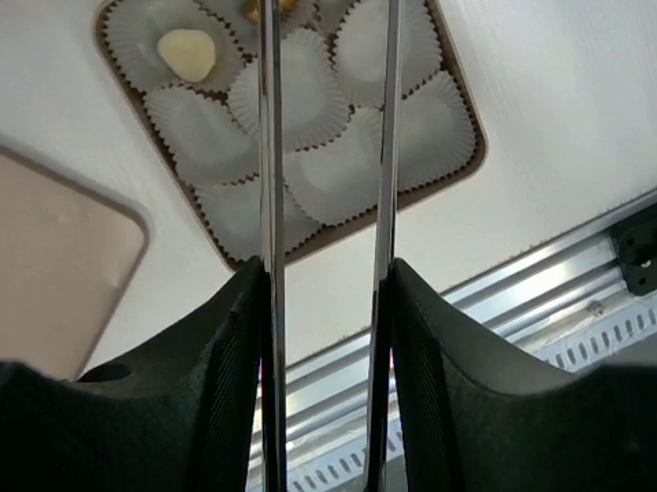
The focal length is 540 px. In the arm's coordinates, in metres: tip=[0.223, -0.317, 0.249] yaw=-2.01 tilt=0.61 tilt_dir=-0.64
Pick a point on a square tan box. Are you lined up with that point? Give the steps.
Square tan box: pixel (444, 170)
Going straight down, the gripper lands at: (284, 148)
Offset right in the picture ≈ 0.105 m
Offset up in the picture ≈ -0.017 m
Picture right, in the arm's axes = (cos(yaw), sin(yaw)) = (cos(-2.01), sin(-2.01)) = (-0.425, -0.905)
Picture up, in the arm's axes = (-sin(yaw), cos(yaw)) = (0.905, -0.425)
Move = offset right · picture right + offset up · picture up = 0.105 · (-0.425, -0.905) + (-0.017) · (0.905, -0.425) = (-0.060, -0.088) m
New position = tip + move = (0.223, -0.317) + (-0.060, -0.088) = (0.163, -0.405) m
Distance to move = √((-0.060)² + (-0.088)²) = 0.107 m
Lined up (within 0.02 m)? 0.107 ≥ 0.02, so no
